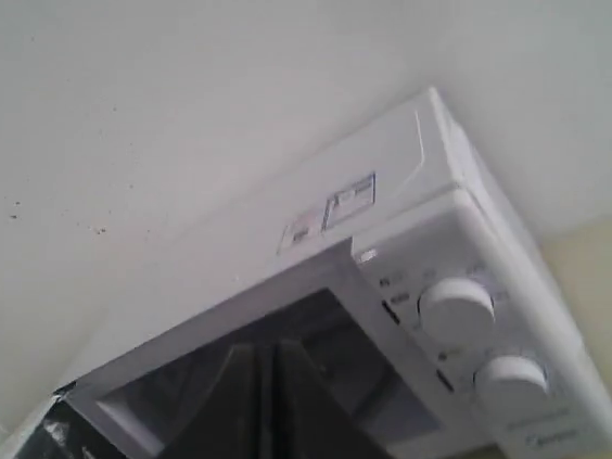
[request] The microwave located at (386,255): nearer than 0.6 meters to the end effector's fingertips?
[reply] yep
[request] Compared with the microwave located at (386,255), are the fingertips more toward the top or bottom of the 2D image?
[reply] bottom
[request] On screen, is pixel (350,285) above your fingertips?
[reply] yep
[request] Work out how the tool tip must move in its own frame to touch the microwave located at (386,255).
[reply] 0.080 meters right, 0.056 meters down and 0.214 meters forward
